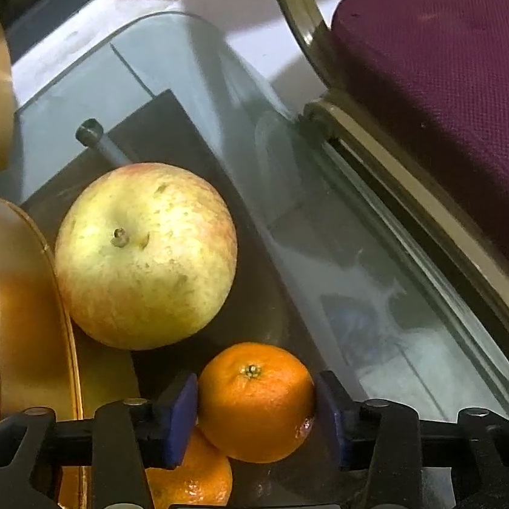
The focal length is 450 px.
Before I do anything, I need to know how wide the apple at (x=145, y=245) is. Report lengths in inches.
Approximately 2.9 inches.
